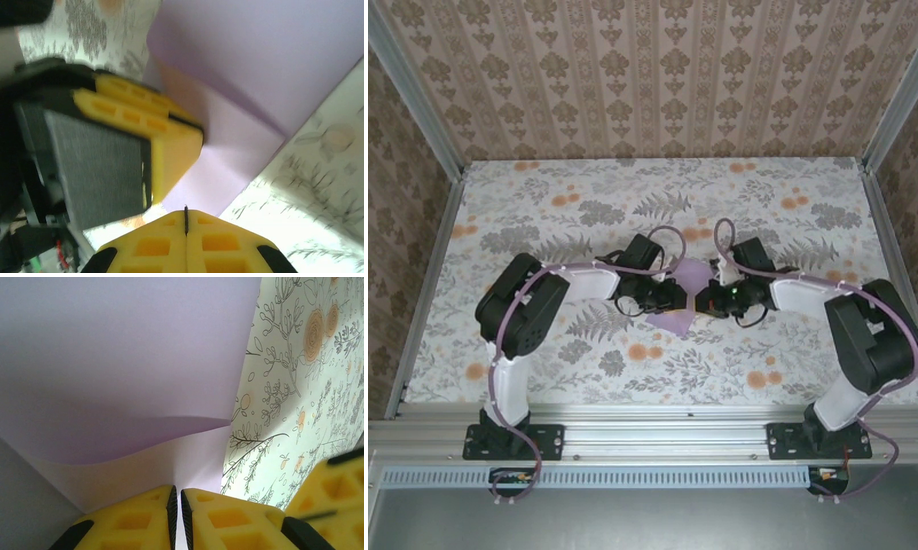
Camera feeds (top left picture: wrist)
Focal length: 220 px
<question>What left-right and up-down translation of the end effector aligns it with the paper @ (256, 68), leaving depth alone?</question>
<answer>Shift it 1.2 inches to the right and 2.3 inches up.</answer>
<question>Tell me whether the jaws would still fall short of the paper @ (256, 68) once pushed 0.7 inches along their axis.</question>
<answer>yes</answer>
